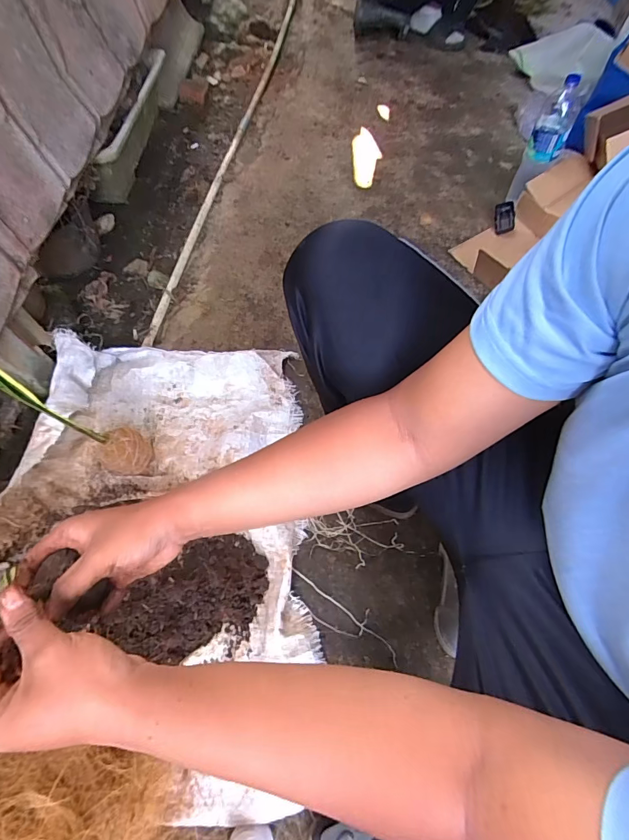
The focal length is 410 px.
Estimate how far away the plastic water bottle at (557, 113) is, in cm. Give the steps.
Endpoints: (574, 73), (538, 162)
Physical size ≈ 23.1 cm
Size in the image = √((574 - 538)² + (162 - 73)²) = 96 px
Depth = focal length × physical size / size in the image = 410 × 23.1 / 96 = 98.7 cm
